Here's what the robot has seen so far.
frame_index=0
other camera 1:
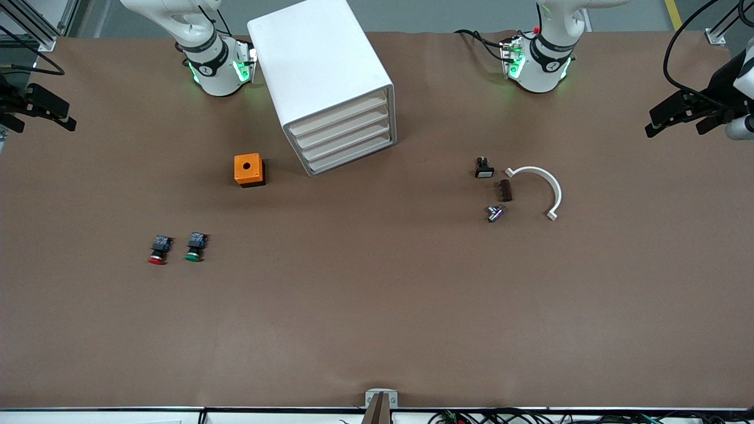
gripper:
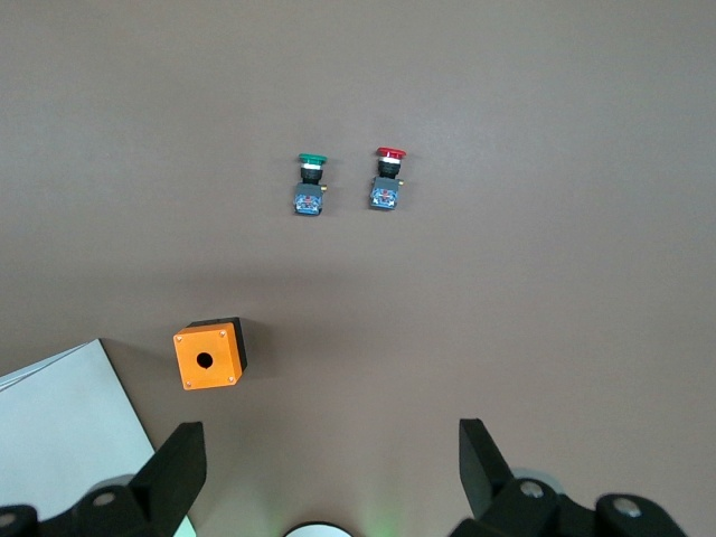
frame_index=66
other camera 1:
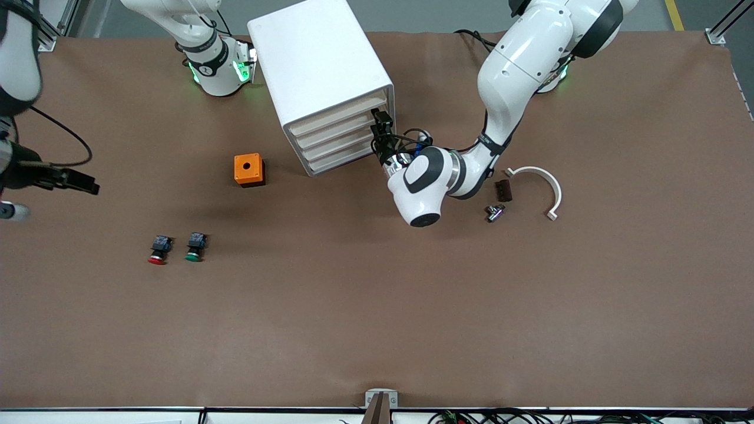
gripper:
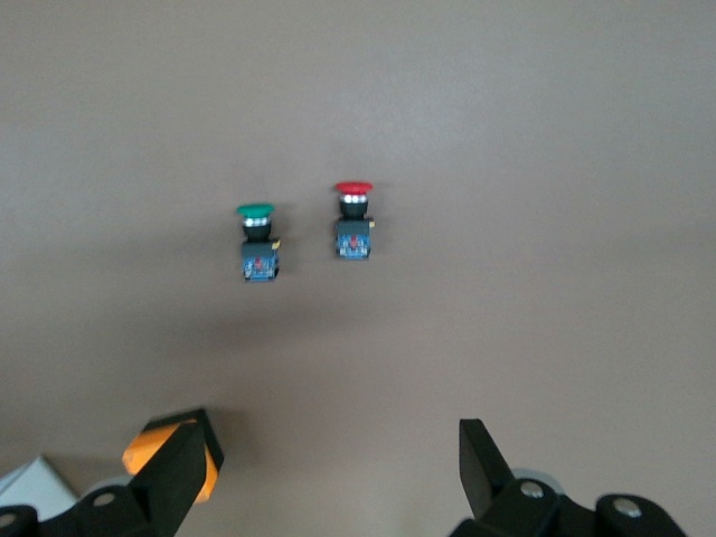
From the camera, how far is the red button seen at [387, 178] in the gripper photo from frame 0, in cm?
56.8 centimetres
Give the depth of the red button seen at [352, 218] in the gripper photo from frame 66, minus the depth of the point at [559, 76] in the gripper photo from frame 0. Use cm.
-11.5 centimetres
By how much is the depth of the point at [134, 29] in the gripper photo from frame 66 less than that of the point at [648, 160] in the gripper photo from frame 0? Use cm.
16.7 centimetres
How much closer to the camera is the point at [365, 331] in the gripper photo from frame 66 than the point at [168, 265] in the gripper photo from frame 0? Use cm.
11.4 centimetres
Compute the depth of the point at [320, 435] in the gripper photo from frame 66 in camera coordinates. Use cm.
53.1 centimetres
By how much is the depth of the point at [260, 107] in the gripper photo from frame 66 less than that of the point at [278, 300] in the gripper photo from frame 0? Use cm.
18.5 centimetres
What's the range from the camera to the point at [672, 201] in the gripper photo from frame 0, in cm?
59.2 centimetres
